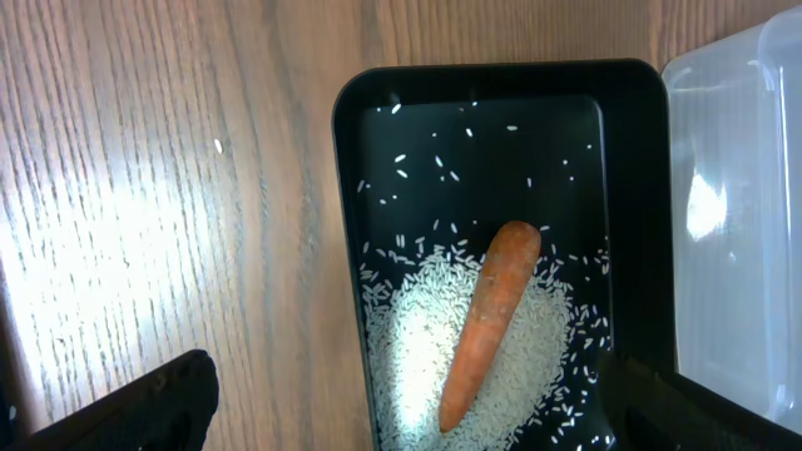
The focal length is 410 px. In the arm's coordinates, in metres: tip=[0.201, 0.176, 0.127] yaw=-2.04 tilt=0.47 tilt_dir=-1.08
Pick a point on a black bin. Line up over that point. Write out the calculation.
Black bin: pixel (375, 149)
Where the gripper would land: (331, 266)
Offset right in the picture ≈ 0.023 m
Offset up in the picture ≈ 0.065 m
Picture right, in the arm's axes = (cos(yaw), sin(yaw)) = (cos(-2.04), sin(-2.04)) = (-0.452, -0.892)
Picture up, in the arm's axes = (-sin(yaw), cos(yaw)) = (0.892, -0.452)
Move = offset right × picture right + offset up × picture up = 0.023 × (-0.452, -0.892) + 0.065 × (0.892, -0.452) = (0.048, -0.050) m
New position = tip + move = (0.201, 0.176) + (0.048, -0.050) = (0.249, 0.126) m
Distance to move = √(0.048² + (-0.050)²) = 0.069 m
Lined up already (within 0.02 m)? 0.069 ≥ 0.02, so no
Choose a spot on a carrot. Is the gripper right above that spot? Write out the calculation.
Carrot: pixel (488, 322)
Where the gripper would land: (331, 266)
Offset right in the picture ≈ 0.082 m
Offset up in the picture ≈ -0.030 m
Picture right, in the arm's axes = (cos(yaw), sin(yaw)) = (cos(-2.04), sin(-2.04)) = (-0.452, -0.892)
Picture up, in the arm's axes = (-sin(yaw), cos(yaw)) = (0.892, -0.452)
Move = offset right × picture right + offset up × picture up = 0.082 × (-0.452, -0.892) + (-0.030) × (0.892, -0.452) = (-0.064, -0.060) m
New position = tip + move = (0.201, 0.176) + (-0.064, -0.060) = (0.137, 0.116) m
Distance to move = √((-0.064)² + (-0.060)²) = 0.088 m
Lined up (within 0.02 m)? 0.088 ≥ 0.02, so no
